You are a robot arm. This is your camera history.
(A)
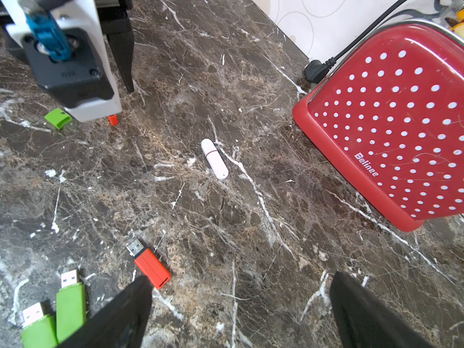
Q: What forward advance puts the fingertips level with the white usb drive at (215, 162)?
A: 18.2 cm
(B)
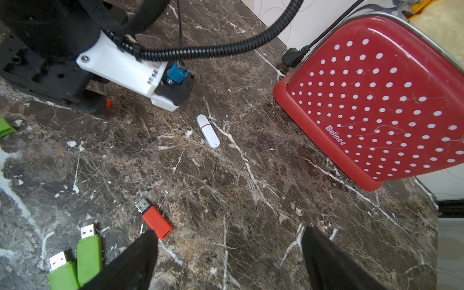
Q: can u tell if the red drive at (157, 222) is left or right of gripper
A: Left
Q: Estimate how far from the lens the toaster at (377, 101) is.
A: 22.8 cm
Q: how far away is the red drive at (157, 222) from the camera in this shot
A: 20.2 cm
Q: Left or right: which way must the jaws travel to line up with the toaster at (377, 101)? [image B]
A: Right
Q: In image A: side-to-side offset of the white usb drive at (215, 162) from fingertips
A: 4.0 cm to the left
